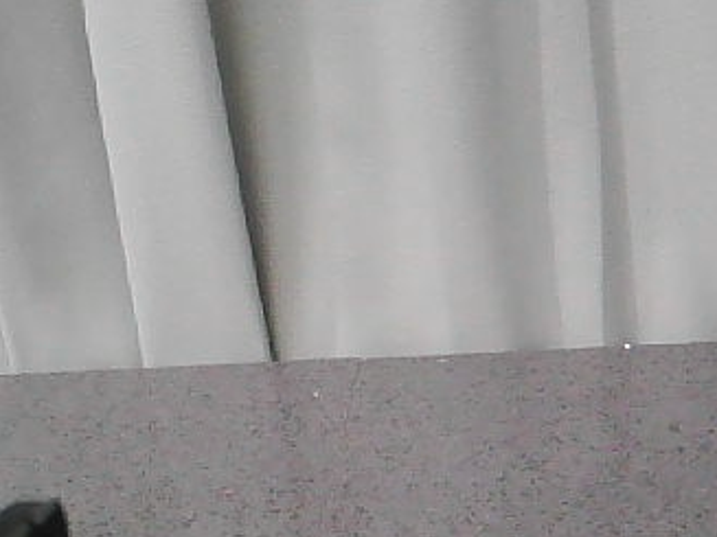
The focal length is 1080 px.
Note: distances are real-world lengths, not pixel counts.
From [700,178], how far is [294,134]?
269mm

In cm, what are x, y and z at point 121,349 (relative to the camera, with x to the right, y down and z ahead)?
(-17.0, 5.9, 79.9)

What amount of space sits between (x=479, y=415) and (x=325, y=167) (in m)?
0.20

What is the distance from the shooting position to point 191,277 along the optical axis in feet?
2.49

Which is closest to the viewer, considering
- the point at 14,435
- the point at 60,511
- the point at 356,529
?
the point at 60,511

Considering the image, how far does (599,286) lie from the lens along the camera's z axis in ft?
2.44

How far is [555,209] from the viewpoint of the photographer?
2.389 ft

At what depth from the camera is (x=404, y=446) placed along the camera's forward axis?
659 mm

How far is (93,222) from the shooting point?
0.77m

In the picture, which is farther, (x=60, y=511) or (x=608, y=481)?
(x=608, y=481)

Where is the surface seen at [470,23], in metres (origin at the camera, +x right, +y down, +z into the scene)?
(0.069, -0.152, 0.682)

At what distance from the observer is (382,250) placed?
29.73 inches

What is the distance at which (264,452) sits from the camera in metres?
0.67

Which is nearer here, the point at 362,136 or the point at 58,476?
the point at 58,476

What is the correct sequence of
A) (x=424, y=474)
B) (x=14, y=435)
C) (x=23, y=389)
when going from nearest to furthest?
1. (x=424, y=474)
2. (x=14, y=435)
3. (x=23, y=389)

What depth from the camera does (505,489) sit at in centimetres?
60.4

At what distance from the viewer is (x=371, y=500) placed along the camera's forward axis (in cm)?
61.0

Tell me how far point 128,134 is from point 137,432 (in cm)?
19.3

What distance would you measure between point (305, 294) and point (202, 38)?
0.628 feet

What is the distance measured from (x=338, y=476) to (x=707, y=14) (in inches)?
14.09

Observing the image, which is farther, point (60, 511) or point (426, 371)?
point (426, 371)

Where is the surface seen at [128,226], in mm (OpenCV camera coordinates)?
(-154, -28, 750)

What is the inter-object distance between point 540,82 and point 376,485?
277 mm
